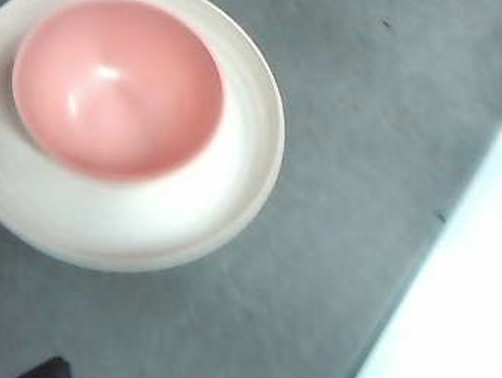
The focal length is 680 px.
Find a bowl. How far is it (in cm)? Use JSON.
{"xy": [116, 83], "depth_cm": 45.7}
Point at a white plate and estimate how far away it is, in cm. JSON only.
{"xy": [163, 222], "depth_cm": 44.8}
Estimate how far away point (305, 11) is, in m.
0.532
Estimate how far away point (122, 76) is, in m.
0.457
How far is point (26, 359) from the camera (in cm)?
40.6
